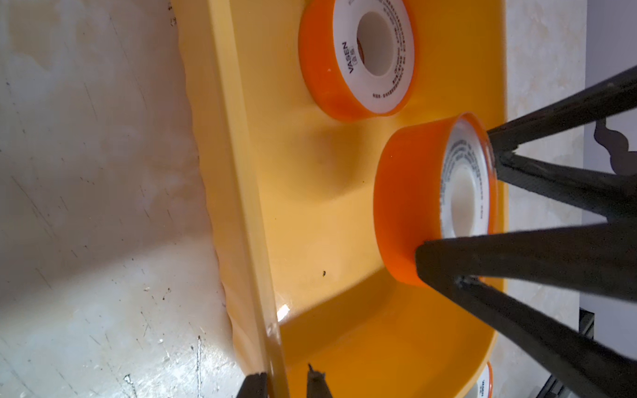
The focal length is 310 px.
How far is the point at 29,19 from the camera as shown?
3.78 inches

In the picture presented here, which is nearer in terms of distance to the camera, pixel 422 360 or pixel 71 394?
pixel 71 394

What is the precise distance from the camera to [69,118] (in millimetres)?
104

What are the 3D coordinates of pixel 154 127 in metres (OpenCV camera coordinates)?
(-0.068, -0.028, 0.123)

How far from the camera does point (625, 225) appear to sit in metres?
0.082

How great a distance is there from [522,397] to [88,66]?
0.543m

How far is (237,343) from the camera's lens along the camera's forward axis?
14.5cm

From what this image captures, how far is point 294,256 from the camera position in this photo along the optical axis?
169 millimetres

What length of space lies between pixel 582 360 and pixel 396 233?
0.063 meters

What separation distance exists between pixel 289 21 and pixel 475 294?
142 millimetres

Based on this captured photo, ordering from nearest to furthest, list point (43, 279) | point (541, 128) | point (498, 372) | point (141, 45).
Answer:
point (43, 279) → point (141, 45) → point (541, 128) → point (498, 372)

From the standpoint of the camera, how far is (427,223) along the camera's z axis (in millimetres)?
122

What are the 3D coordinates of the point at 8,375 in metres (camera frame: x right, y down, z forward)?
(-0.108, 0.057, 0.093)

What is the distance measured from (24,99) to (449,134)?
0.152m

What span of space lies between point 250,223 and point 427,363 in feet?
0.491

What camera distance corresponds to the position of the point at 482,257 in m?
0.101

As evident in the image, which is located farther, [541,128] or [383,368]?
[383,368]

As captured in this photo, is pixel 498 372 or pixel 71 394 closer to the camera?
pixel 71 394

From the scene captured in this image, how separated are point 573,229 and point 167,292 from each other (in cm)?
14.0

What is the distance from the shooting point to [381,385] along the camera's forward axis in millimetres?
166

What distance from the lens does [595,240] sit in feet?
0.275

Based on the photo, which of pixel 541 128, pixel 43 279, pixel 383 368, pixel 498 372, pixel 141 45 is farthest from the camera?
pixel 498 372

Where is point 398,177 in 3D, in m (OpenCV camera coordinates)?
(0.031, -0.008, 0.131)
